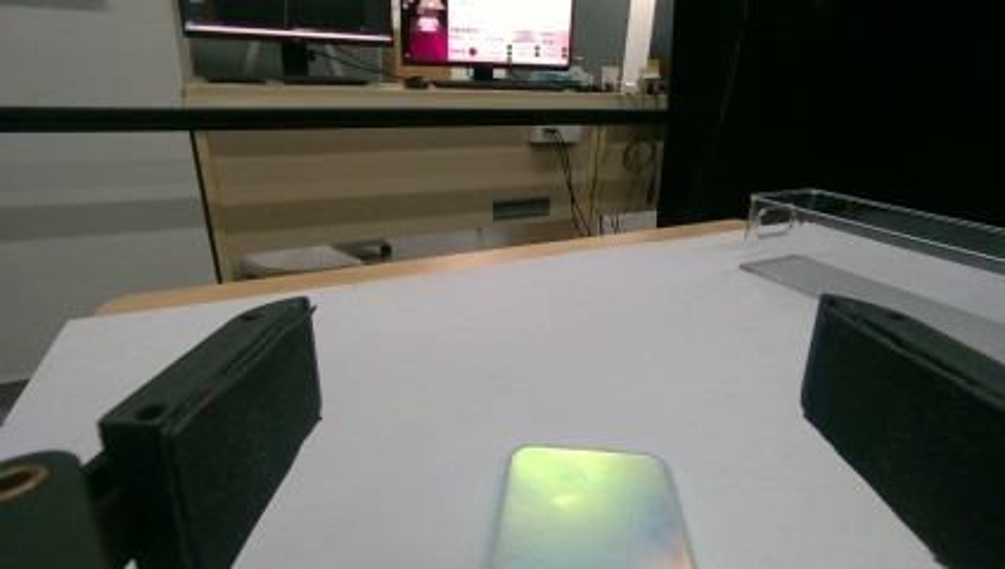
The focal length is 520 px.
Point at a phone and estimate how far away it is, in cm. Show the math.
Pixel: (591, 508)
Endpoints: (501, 507), (681, 507)
Size in the image = 681 - 501 = 180 px
Physical size ≈ 7.8 cm
Distance from the camera = focal length × physical size / size in the image = 520 × 7.8 / 180 = 22.5 cm
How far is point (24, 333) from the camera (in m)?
1.17
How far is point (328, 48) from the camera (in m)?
1.86
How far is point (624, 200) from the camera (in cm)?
184.4
